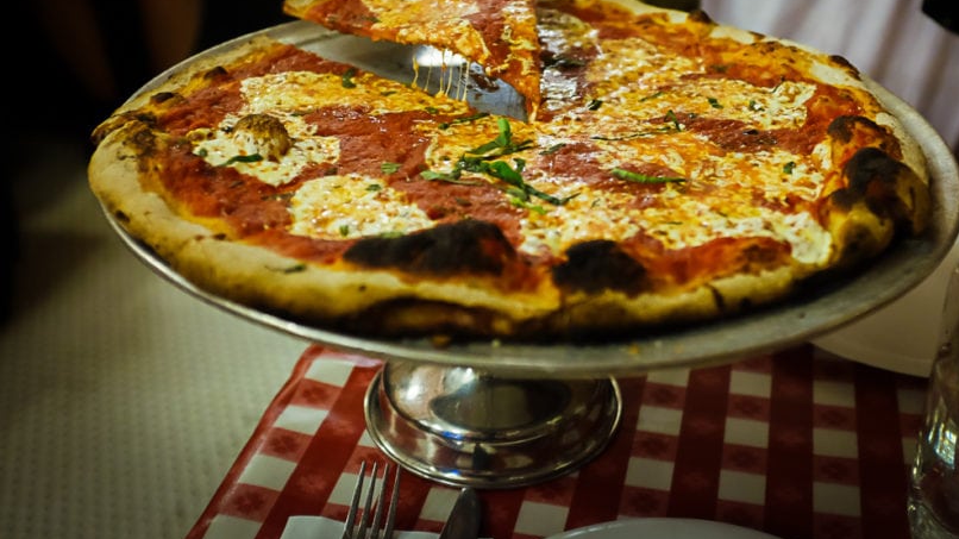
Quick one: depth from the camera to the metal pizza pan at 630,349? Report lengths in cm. Roughly 57.7 centimeters from the viewpoint.
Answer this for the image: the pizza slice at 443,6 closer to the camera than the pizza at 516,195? No.
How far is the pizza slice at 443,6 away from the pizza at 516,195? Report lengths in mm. They're about 241 millimeters apart.
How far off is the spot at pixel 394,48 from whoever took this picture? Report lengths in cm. Maybe 86.2 centimeters.
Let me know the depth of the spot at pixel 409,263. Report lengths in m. Roughly 0.605 meters.
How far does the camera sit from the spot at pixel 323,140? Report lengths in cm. Around 73.9 centimeters.
